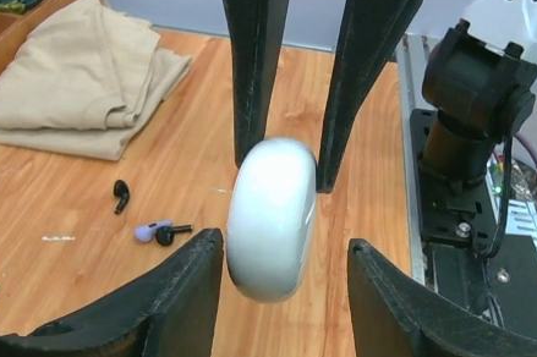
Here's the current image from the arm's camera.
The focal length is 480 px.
> Consider two statements: the white earbud at (272, 203) is to the right of the black earbud at (120, 188), and the white earbud at (272, 203) is to the left of the black earbud at (120, 188). Which statement fails, the second claim or the first claim?
the second claim
> Towing the white earbud at (272, 203) and the black earbud at (120, 188) away from the lens together, is the white earbud at (272, 203) the trailing one?
yes
> If a sensor reports each object's distance from the lens in meters, which reading would be lower, the white earbud at (272, 203) or the black earbud at (120, 188)?
the white earbud
> Which way, left or right, would the black earbud at (120, 188) travel in the picture if someone kicked it straight at the white earbud at (272, 203)?
right
> Suppose someone pokes the beige cloth at (89, 76) so it slides left in the picture; does it go away from the centre or toward the centre of the frame?
away from the centre
> If a pan meant to centre the beige cloth at (89, 76) went the right way but far too far, which edge of the view would the beige cloth at (89, 76) drift toward, left or right?
right
